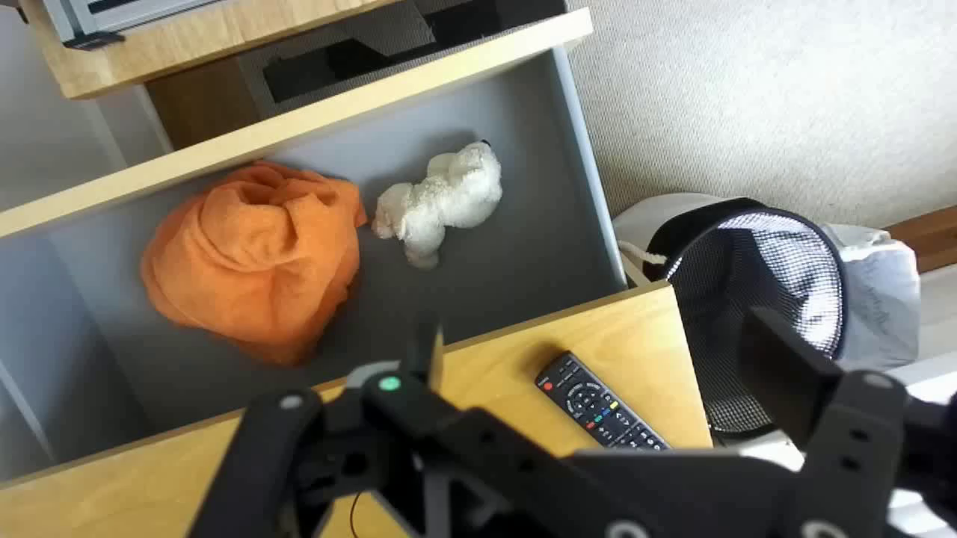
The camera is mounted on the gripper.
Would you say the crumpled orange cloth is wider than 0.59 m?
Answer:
No.
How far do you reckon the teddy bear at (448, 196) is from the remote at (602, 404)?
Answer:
roughly 0.305 m
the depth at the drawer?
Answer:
0.550 m.
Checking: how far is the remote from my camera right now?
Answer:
About 0.542 m.
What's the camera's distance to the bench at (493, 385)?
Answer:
It's 0.572 m away.
